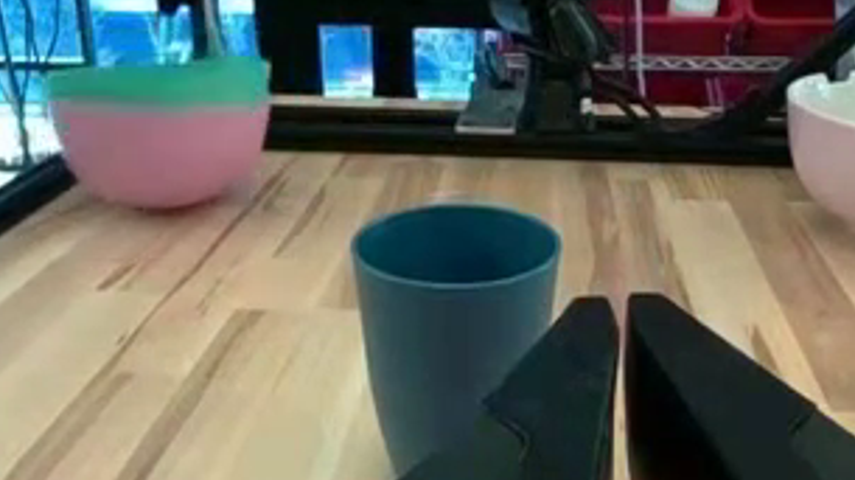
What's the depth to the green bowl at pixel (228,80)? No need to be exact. about 0.64m
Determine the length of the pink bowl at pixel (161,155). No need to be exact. about 0.12m
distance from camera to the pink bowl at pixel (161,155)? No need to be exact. about 0.58m
